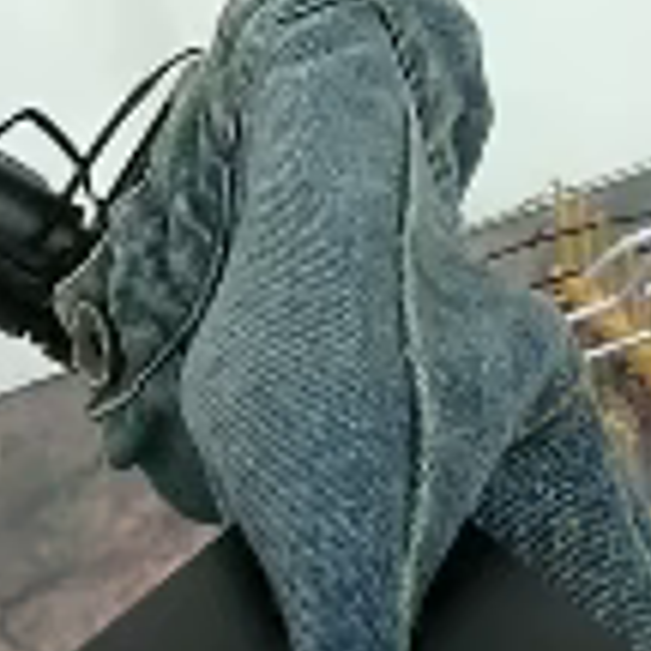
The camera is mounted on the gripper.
**Question:** For the log: distance between the surface at x=93, y=575 and the surface at x=21, y=449? Give it in cm.
**Answer:** From the surface at x=93, y=575 to the surface at x=21, y=449 it is 19.0 cm.

**Question:** How far does the surface at x=57, y=635 sit from the surface at x=3, y=557? Give it in cm.
**Answer:** The vector from the surface at x=3, y=557 to the surface at x=57, y=635 has a length of 10.2 cm.

**Question:** Which is closer: the surface at x=635, y=449, the surface at x=21, y=449?
**Answer:** Checking the surface at x=635, y=449 against the surface at x=21, y=449, the one with less depth is the surface at x=635, y=449.

